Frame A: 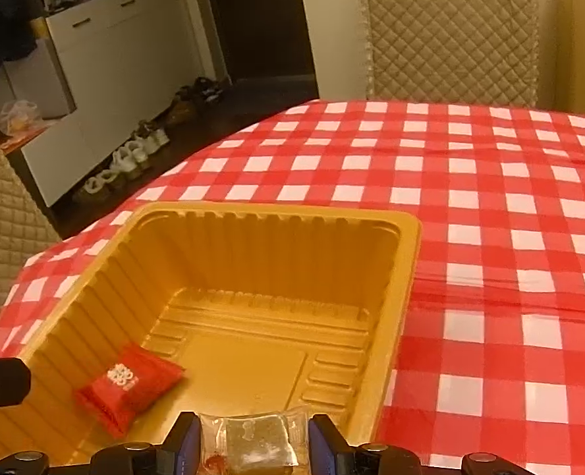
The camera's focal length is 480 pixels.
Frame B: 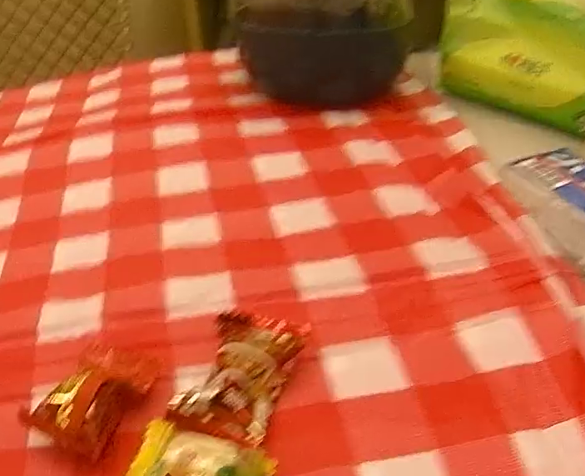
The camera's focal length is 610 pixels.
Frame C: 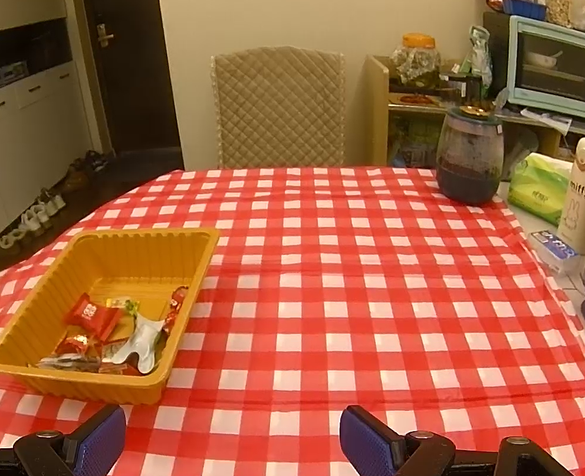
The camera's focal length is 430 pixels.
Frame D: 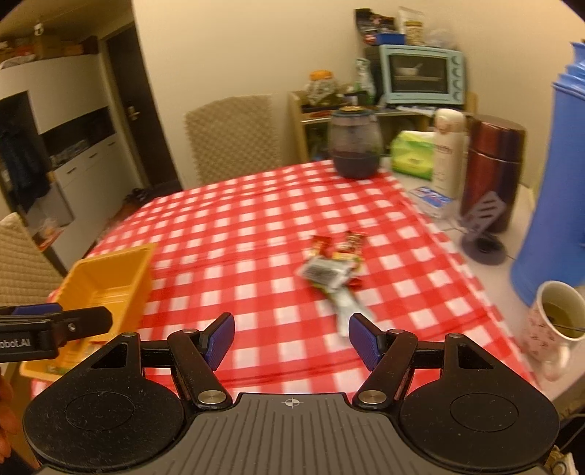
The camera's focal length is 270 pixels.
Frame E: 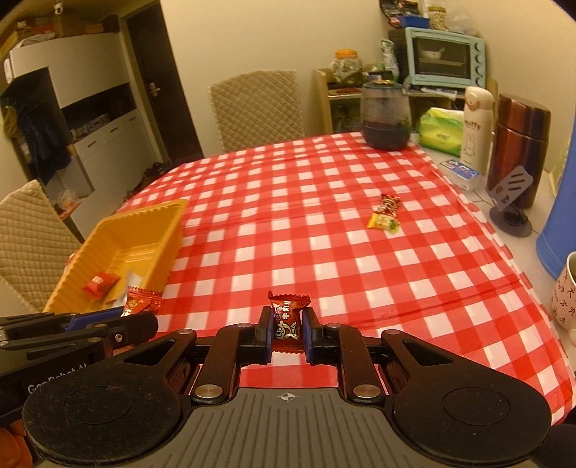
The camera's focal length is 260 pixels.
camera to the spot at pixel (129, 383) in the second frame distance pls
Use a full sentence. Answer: The range from the camera to the spot at pixel (129, 383) in the second frame is 20.6 cm.
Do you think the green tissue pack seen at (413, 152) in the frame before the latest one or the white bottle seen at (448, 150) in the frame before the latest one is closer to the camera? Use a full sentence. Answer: Measured from the camera, the closer of the green tissue pack seen at (413, 152) in the frame before the latest one and the white bottle seen at (448, 150) in the frame before the latest one is the white bottle.
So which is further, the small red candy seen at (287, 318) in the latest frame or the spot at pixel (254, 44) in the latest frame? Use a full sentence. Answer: Of the small red candy seen at (287, 318) in the latest frame and the spot at pixel (254, 44) in the latest frame, the camera is farther from the spot at pixel (254, 44) in the latest frame.
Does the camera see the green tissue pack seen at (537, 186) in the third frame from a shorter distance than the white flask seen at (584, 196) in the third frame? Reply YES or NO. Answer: NO
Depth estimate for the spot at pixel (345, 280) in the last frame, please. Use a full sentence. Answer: The depth at the spot at pixel (345, 280) in the last frame is 32.3 cm.
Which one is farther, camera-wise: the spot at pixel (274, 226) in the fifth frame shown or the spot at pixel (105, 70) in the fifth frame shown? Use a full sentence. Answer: Of the spot at pixel (274, 226) in the fifth frame shown and the spot at pixel (105, 70) in the fifth frame shown, the camera is farther from the spot at pixel (105, 70) in the fifth frame shown.
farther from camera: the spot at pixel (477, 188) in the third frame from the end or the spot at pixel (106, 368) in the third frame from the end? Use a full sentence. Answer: Of the spot at pixel (477, 188) in the third frame from the end and the spot at pixel (106, 368) in the third frame from the end, the more remote from the camera is the spot at pixel (477, 188) in the third frame from the end.
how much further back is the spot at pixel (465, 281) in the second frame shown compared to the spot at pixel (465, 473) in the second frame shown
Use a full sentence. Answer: Measured from the camera, the spot at pixel (465, 281) in the second frame shown sits behind the spot at pixel (465, 473) in the second frame shown by 7.6 cm.
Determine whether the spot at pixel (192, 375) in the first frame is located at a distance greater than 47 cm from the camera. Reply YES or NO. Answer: NO
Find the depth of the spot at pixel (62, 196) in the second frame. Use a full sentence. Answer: Along the camera's viewing axis, the spot at pixel (62, 196) in the second frame is 34.1 cm out.
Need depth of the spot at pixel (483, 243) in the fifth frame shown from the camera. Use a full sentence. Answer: The distance between the lens and the spot at pixel (483, 243) in the fifth frame shown is 31.7 cm.
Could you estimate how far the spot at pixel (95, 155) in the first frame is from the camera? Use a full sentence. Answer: The estimated depth of the spot at pixel (95, 155) in the first frame from the camera is 229.7 cm.
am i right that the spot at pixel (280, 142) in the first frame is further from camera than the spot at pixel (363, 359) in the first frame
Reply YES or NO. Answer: YES
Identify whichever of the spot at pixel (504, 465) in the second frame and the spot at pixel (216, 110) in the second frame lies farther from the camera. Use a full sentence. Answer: Of the spot at pixel (504, 465) in the second frame and the spot at pixel (216, 110) in the second frame, the one farther from the camera is the spot at pixel (216, 110) in the second frame.
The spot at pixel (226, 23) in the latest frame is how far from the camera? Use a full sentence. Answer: The spot at pixel (226, 23) in the latest frame appears at a camera distance of 103.7 cm.
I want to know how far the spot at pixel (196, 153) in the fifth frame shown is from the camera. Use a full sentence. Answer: The camera sees the spot at pixel (196, 153) in the fifth frame shown at a depth of 315.7 cm.
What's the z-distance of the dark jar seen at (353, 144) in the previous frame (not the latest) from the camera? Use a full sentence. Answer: The dark jar seen at (353, 144) in the previous frame (not the latest) has a depth from the camera of 57.7 cm.
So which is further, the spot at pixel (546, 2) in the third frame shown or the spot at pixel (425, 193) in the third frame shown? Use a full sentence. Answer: Comparing the spot at pixel (546, 2) in the third frame shown with the spot at pixel (425, 193) in the third frame shown, the object at greater depth is the spot at pixel (546, 2) in the third frame shown.
